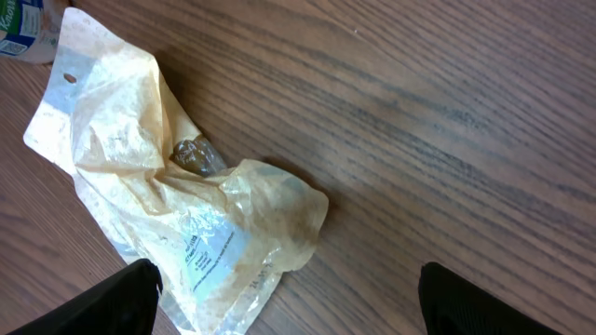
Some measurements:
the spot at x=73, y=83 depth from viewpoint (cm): 19.9
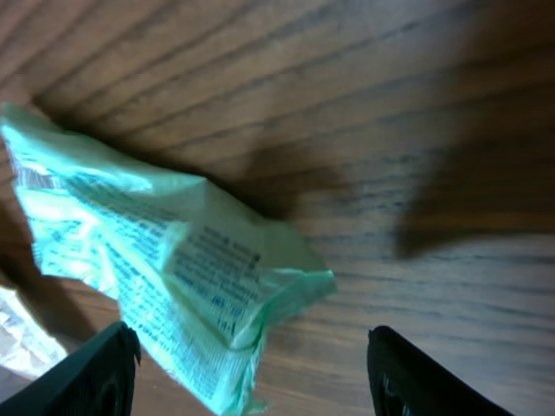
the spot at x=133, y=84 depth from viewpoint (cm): 10.9
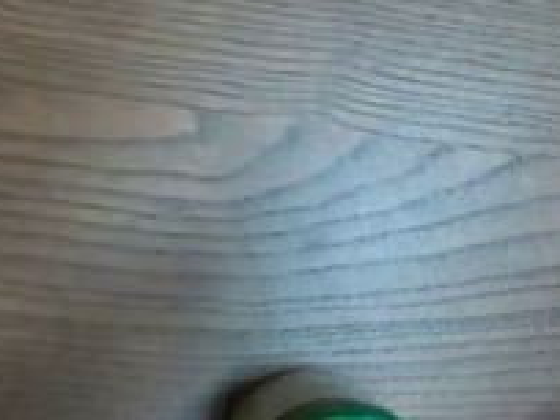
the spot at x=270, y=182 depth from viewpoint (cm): 34.7
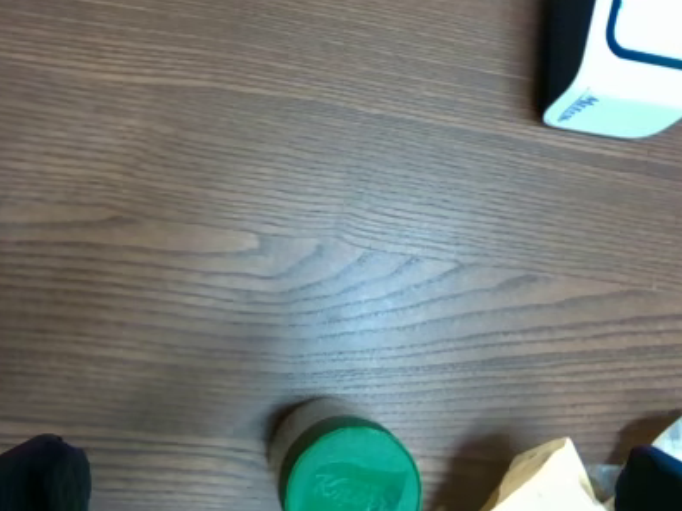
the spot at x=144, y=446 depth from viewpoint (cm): 31.8
